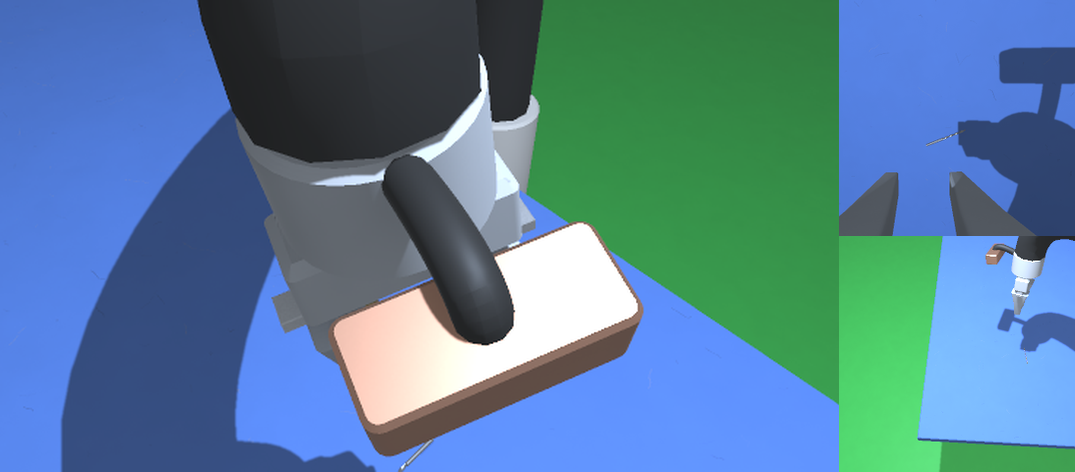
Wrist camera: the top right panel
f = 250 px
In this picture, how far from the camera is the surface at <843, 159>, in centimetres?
36.0 cm

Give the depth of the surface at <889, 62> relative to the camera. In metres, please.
0.302 m

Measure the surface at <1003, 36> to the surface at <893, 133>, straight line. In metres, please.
0.192 m

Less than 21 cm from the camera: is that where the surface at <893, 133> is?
No

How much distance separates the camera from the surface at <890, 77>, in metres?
0.309 m

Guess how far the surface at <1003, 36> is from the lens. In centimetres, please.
28.3 cm

